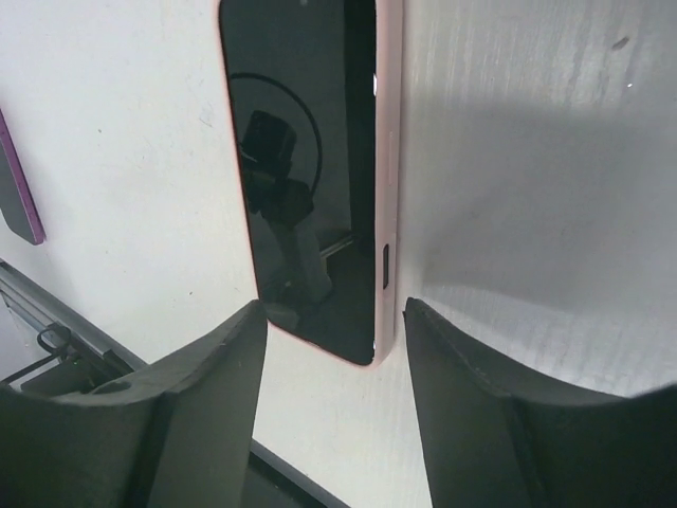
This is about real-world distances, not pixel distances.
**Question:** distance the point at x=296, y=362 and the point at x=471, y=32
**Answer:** 17.8 cm

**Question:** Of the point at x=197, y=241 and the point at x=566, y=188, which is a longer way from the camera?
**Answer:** the point at x=197, y=241

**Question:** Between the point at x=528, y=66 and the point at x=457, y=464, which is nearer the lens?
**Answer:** the point at x=457, y=464

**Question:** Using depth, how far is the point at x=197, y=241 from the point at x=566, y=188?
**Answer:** 19.6 cm

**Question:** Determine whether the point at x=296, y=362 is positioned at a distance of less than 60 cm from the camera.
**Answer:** yes

